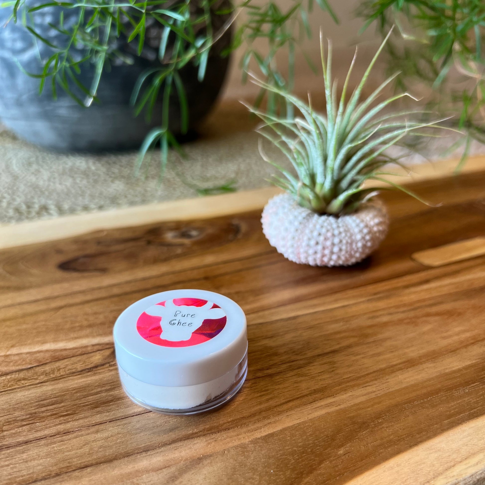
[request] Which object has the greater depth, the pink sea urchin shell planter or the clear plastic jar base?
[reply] the pink sea urchin shell planter
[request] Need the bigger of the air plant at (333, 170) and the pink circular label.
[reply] the air plant
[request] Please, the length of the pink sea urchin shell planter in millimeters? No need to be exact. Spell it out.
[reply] forty-five millimetres
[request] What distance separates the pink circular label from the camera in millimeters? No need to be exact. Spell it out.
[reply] two hundred eleven millimetres
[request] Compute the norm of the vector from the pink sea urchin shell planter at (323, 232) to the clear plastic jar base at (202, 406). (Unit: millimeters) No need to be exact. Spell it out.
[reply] eighty-five millimetres
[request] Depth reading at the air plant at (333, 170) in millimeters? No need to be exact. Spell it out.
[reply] two hundred sixty-three millimetres
